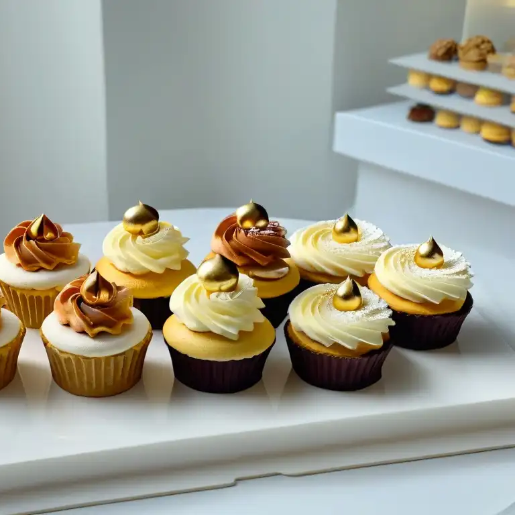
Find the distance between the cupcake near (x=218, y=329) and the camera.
Approx. 86.0 cm.
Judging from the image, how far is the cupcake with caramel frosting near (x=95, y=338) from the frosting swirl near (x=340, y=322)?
Approx. 15.6 cm.
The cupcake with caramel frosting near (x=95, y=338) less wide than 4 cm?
No.
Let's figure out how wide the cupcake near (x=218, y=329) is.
Approx. 7.1 cm.
